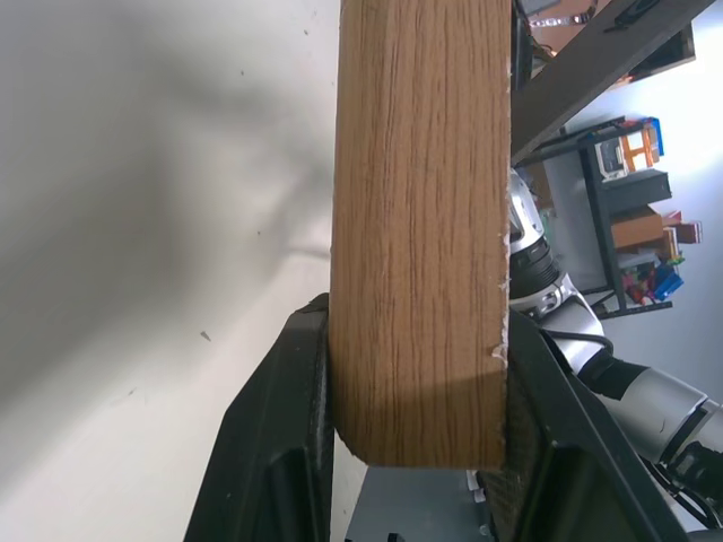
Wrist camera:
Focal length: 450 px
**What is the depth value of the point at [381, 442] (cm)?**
7.0 centimetres

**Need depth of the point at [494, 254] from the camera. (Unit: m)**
0.070 metres

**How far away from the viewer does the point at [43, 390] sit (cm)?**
13.2 centimetres

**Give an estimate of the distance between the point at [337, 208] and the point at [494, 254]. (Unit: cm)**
2.8 centimetres

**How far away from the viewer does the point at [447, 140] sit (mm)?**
72 millimetres

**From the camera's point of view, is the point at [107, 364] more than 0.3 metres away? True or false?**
false

